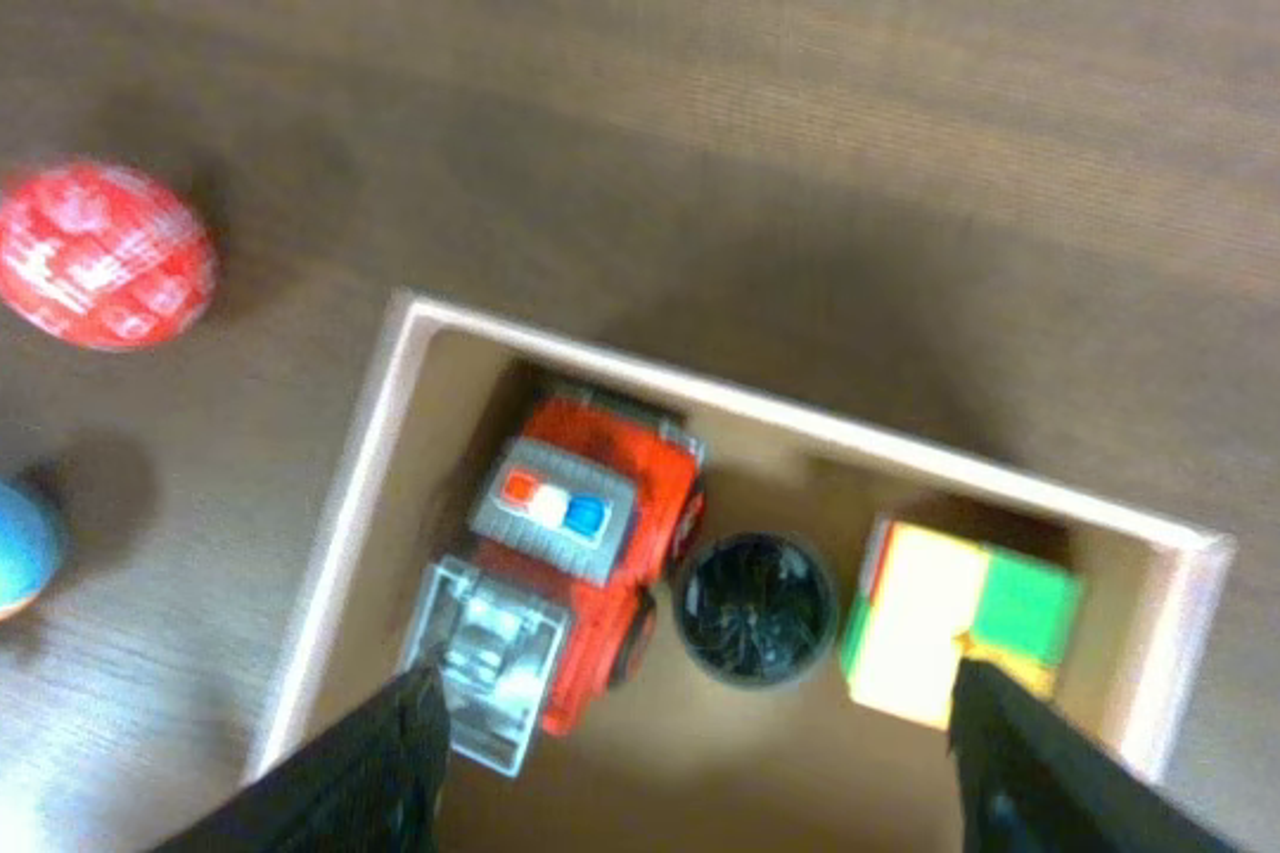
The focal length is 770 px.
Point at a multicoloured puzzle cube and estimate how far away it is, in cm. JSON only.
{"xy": [961, 600], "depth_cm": 21.2}
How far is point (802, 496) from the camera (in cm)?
27.2
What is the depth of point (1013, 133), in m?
0.274
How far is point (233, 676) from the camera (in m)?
0.297
